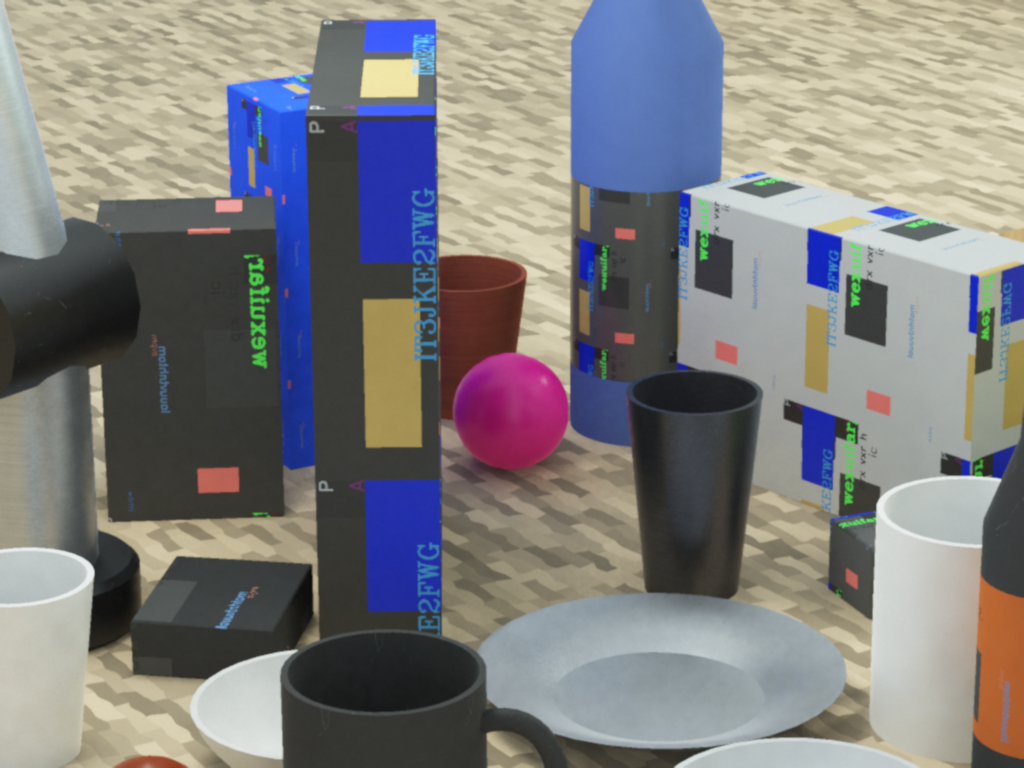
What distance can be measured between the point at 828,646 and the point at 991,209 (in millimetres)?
849

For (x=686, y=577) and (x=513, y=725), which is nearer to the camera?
(x=513, y=725)

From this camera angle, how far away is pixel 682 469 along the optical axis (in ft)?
5.234

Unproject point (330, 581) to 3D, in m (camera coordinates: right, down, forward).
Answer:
(-0.089, 0.097, 1.551)

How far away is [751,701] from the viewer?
1.508 metres

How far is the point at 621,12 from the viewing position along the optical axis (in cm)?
177.9

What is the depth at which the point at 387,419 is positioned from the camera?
1.523 metres

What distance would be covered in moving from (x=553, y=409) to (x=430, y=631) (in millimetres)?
258

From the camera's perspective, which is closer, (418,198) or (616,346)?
(418,198)

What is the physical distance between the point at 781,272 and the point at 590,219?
0.137 meters

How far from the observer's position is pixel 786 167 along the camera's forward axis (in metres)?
2.428

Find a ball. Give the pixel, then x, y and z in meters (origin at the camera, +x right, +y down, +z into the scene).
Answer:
(511, 411), at (0.000, 0.015, 1.776)

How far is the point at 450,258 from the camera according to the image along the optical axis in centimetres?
192.1

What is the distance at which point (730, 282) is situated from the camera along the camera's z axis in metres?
1.765

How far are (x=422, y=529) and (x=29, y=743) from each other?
0.224 meters

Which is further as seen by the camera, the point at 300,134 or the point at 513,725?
the point at 300,134

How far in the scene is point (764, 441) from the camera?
5.818 ft

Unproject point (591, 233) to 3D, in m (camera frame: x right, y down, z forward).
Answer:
(0.046, -0.087, 1.819)

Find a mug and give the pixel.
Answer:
[928, 614]
